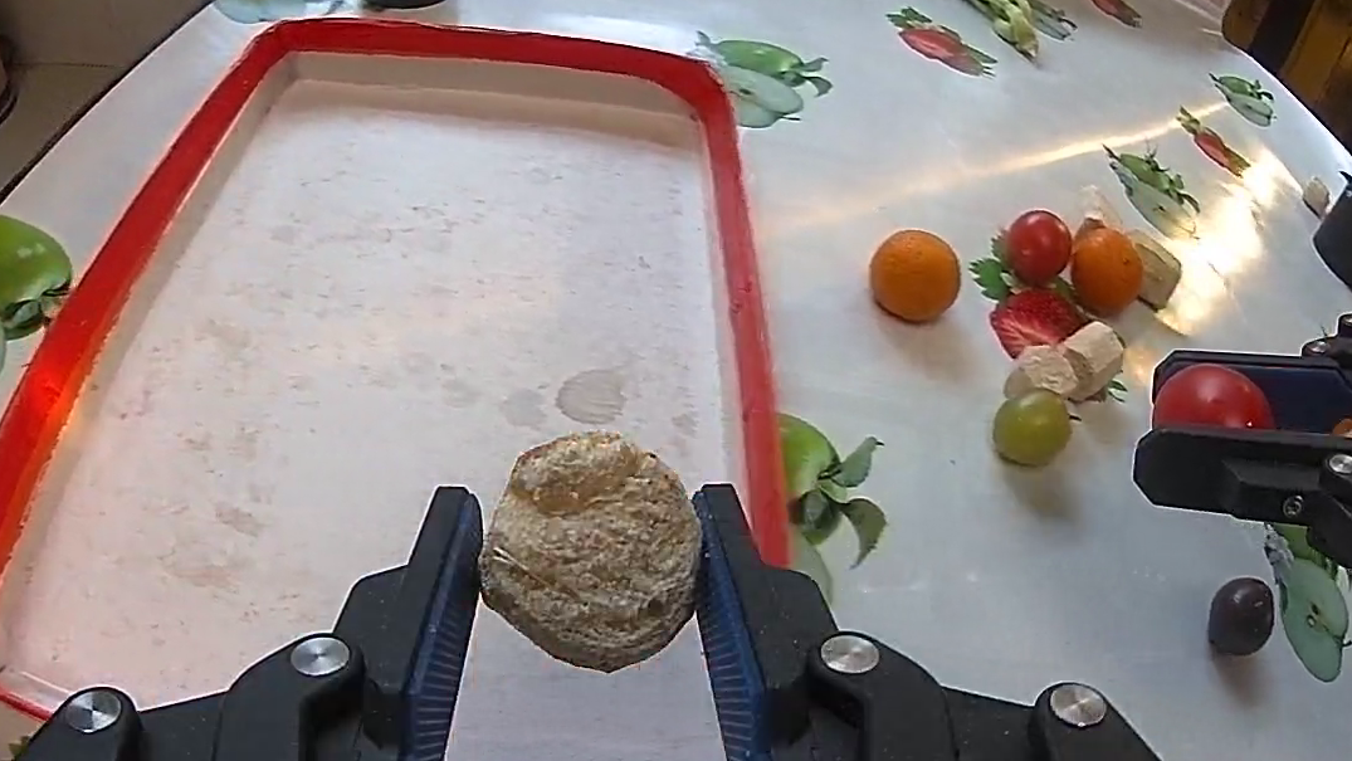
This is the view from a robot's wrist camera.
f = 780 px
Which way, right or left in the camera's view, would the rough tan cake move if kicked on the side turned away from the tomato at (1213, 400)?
right
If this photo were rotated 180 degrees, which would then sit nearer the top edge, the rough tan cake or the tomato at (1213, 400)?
the rough tan cake
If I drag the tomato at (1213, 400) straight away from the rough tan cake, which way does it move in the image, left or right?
right
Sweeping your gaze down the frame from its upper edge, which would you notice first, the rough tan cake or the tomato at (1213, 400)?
the tomato
